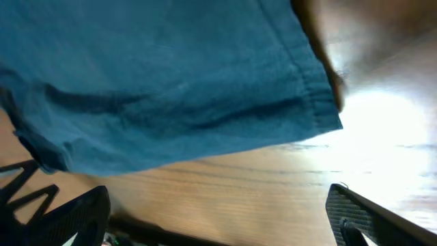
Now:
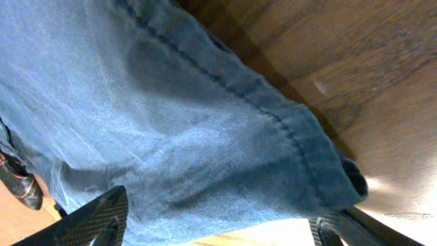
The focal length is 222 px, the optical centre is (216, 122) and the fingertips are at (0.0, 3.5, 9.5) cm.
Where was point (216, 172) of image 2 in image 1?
[239, 104]
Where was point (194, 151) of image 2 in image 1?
[220, 86]
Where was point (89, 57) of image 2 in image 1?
out of view
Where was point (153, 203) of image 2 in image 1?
[173, 125]
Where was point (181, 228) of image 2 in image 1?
[198, 144]
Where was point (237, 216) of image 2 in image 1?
[254, 134]
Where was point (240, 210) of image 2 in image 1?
[258, 130]
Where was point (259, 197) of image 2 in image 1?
[275, 121]
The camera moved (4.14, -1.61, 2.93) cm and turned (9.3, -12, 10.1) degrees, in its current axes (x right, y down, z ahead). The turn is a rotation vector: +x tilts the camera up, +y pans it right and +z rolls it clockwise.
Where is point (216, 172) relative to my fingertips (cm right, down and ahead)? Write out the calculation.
Same point in image 1: (239, 104)
Lens distortion: small
With the camera's turn undone = (239, 104) rotated by (-9.3, 12, -10.1) degrees = (287, 132)
Shift in x = 287 - 216 = 71 px
Pixels from centre = 287 - 216 = 71 px
Depth = (focal length * move right - pixels from centre * move ahead) / shift = (222 * 4.14 - 71 * 2.93) / 71 = (919.08 - 208.03) / 71 = 711.05 / 71 = 10.0 cm
Right of the camera = (x - centre x) * depth / focal length = (216 - 216) * 10.0 / 222 = 0.0 cm
Down from the camera = (y - centre y) * depth / focal length = (172 - 122) * 10.0 / 222 = 2.3 cm
Offset = (right, down, depth) - fingertips = (0.0, 2.3, 10.0) - (0.0, 3.5, 9.5) = (0.0, -1.2, 0.5) cm
Between the fingers? maybe
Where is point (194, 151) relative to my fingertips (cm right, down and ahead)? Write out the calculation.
Same point in image 1: (220, 86)
Lens distortion: small
With the camera's turn undone = (220, 86) rotated by (-9.3, 12, -10.1) degrees = (264, 118)
Shift in x = 264 - 194 = 70 px
Pixels from centre = 264 - 216 = 48 px
Depth = (focal length * move right - pixels from centre * move ahead) / shift = (222 * 4.14 - 48 * 2.93) / 70 = (919.08 - 140.64) / 70 = 778.44 / 70 = 11.1 cm
Right of the camera = (x - centre x) * depth / focal length = (194 - 216) * 11.1 / 222 = -1.1 cm
Down from the camera = (y - centre y) * depth / focal length = (151 - 122) * 11.1 / 222 = 1.4 cm
Offset = (right, down, depth) - fingertips = (-1.1, 1.4, 11.1) - (0.0, 3.5, 9.5) = (-1.1, -2.1, 1.6) cm
Between the fingers? no
